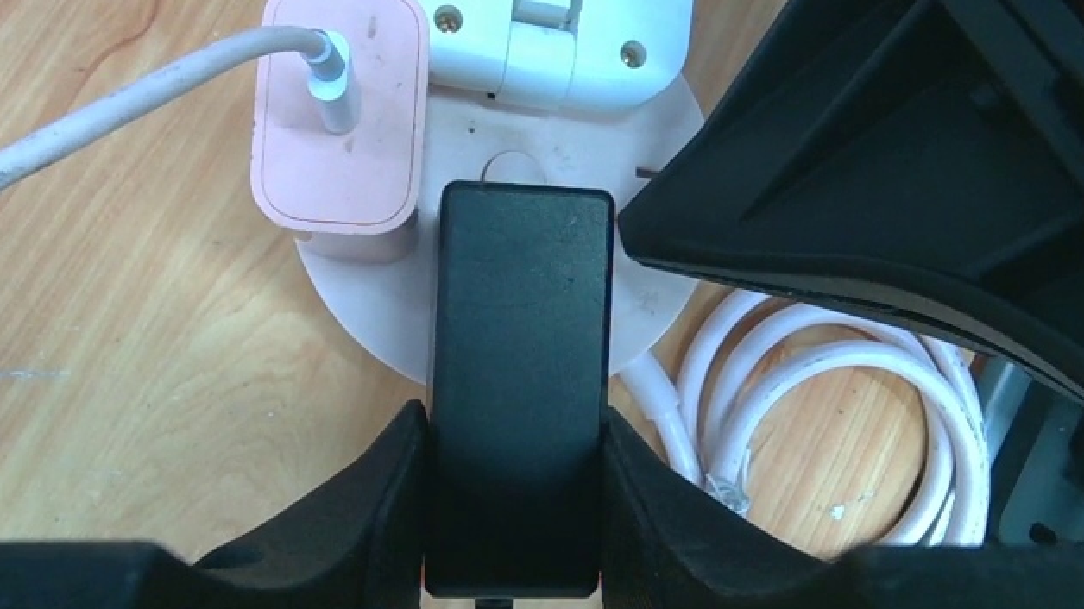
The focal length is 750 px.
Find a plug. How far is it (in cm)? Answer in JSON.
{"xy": [339, 100], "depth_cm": 11.3}
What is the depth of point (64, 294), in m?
0.177
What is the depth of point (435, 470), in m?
0.123
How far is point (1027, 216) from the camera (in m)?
0.095
